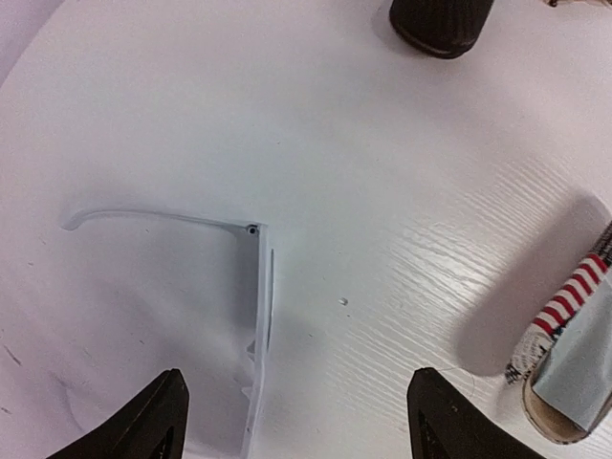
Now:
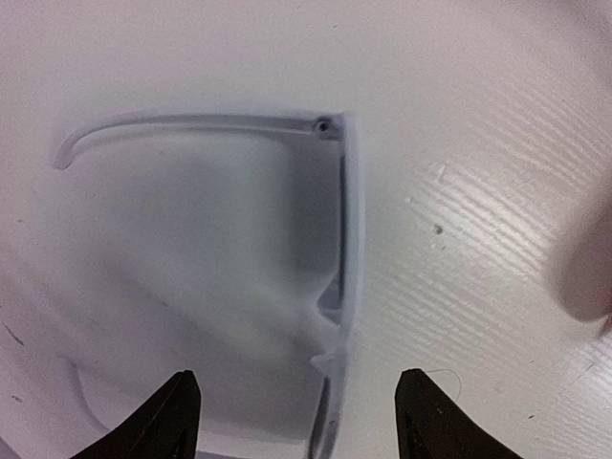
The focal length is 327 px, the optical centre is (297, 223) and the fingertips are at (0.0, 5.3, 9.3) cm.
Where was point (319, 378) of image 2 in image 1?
[248, 404]
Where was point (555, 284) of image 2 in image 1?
[451, 346]
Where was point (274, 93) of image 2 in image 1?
[221, 202]
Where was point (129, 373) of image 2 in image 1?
[109, 393]
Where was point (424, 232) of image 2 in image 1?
[333, 303]
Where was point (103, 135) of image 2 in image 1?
[102, 213]
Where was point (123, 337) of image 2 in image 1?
[107, 364]
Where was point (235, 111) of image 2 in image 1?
[194, 211]
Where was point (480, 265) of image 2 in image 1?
[379, 329]
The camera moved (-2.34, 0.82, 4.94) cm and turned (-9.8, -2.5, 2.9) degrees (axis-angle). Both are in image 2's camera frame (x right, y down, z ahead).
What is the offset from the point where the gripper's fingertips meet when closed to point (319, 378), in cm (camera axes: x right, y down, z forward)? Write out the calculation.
Match in image 1: (248, 404)
Lens distortion: too large to triangulate
Depth by eye ≈ 13.3 cm
Right of the camera ≈ 1.0 cm
Down from the camera ≈ 6.8 cm
Offset = (right, down, depth) - fingertips = (1.0, 6.8, 13.3) - (0.0, 5.3, 9.3) = (1.0, 1.5, 4.0) cm
Between the fingers? no
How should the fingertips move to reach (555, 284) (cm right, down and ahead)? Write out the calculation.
Match in image 1: (451, 346)
Lens distortion: too large to triangulate
Depth by eye ≈ 11.8 cm
Right of the camera ≈ 12.1 cm
Down from the camera ≈ 2.8 cm
Offset = (right, down, depth) - fingertips = (12.1, 2.8, 11.8) - (0.0, 5.3, 9.3) = (12.1, -2.5, 2.5) cm
Between the fingers? no
